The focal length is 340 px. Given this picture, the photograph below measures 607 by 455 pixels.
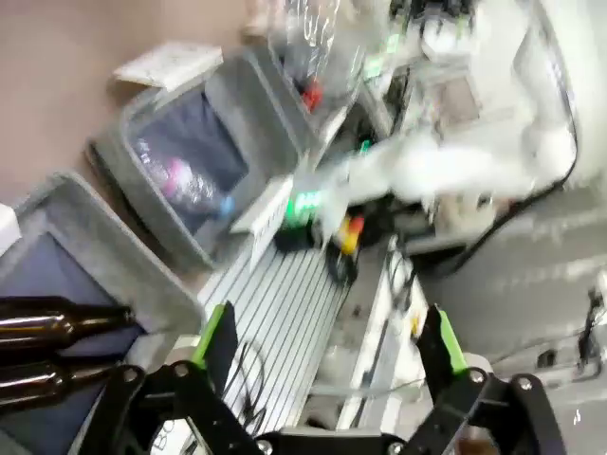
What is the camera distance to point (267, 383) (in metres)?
0.530

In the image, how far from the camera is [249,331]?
0.527m

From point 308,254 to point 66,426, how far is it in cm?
55.3

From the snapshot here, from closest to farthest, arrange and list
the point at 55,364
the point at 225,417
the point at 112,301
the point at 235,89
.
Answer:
the point at 225,417 < the point at 55,364 < the point at 112,301 < the point at 235,89

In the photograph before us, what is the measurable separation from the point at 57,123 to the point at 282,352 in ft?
1.644

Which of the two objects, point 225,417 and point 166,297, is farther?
point 166,297

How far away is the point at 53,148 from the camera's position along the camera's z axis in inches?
12.79

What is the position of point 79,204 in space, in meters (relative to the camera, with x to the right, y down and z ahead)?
(-0.218, -0.038, 0.271)

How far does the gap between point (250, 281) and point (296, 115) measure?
0.314 meters

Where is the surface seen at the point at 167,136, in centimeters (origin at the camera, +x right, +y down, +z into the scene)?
(-21.3, -16.3, 46.3)

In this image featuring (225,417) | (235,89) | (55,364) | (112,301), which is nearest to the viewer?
(225,417)

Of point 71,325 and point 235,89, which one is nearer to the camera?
point 71,325

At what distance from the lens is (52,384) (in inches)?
9.52

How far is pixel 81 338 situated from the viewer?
0.299 metres

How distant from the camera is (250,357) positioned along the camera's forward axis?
51.5cm

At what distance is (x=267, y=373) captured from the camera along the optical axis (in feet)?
1.757

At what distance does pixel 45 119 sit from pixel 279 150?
0.403 metres

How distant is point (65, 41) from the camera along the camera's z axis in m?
0.333

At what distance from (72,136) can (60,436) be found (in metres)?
0.357

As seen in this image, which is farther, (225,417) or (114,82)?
(114,82)

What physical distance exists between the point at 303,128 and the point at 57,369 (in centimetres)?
55.2

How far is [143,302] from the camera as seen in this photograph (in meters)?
0.355

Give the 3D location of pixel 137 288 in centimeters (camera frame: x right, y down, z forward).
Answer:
(-19.2, 4.8, 34.6)
